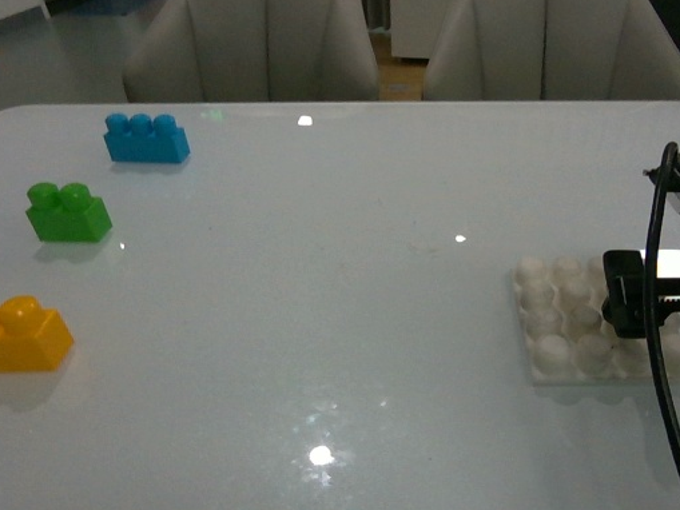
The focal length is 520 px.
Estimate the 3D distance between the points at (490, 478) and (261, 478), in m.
0.151
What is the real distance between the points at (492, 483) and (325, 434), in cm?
11.7
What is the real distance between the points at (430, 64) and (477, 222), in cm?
53.0
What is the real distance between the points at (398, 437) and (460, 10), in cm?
84.0
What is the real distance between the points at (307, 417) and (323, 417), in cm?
1.2
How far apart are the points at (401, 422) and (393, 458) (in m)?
0.027
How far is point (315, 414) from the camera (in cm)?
38.2
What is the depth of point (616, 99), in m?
0.992
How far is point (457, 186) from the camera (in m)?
0.617
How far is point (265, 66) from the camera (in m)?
1.042
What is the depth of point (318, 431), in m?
0.363
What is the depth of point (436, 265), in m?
0.472
